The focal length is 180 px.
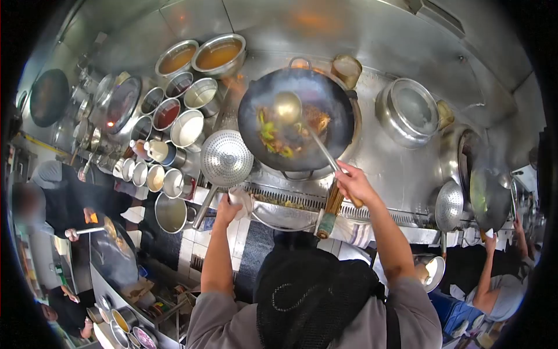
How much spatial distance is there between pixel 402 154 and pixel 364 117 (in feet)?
0.908

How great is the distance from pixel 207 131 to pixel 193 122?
0.411ft

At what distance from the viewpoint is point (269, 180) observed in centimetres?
78.6

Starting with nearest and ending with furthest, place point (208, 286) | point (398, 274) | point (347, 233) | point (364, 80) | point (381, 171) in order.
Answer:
point (398, 274) → point (208, 286) → point (347, 233) → point (381, 171) → point (364, 80)

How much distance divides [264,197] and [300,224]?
0.201 m

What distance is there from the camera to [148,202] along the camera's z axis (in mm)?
1615

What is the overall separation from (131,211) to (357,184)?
2462 millimetres

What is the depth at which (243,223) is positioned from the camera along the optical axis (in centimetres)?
145.4

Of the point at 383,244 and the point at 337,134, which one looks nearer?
the point at 383,244

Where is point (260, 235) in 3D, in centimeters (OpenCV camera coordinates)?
(-14.7, 51.5, 141.7)

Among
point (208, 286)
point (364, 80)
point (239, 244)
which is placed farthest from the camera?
point (239, 244)

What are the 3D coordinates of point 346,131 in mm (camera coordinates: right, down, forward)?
(266, -161, 649)

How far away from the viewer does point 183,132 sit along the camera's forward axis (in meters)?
0.743

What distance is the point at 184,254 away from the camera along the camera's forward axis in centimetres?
144.4

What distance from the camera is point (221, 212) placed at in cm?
58.5

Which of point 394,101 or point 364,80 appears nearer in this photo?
point 394,101

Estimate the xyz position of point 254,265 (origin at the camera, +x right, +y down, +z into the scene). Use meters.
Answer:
(-0.210, 0.789, 1.385)

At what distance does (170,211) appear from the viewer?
981mm

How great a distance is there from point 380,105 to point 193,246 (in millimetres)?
1844

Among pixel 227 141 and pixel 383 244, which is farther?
pixel 227 141

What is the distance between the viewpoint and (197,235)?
151.4cm

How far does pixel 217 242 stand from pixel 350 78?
90.8cm

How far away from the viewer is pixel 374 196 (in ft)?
1.396
